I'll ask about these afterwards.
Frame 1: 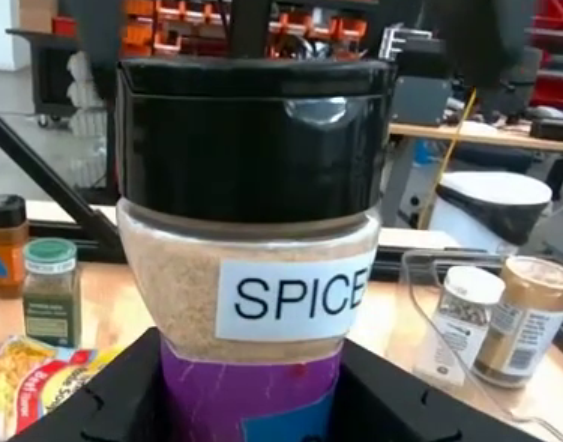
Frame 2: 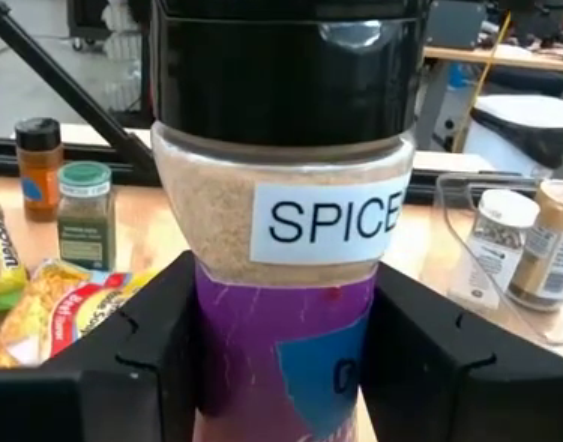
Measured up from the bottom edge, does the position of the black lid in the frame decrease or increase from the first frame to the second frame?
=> increase
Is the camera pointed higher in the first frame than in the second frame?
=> yes
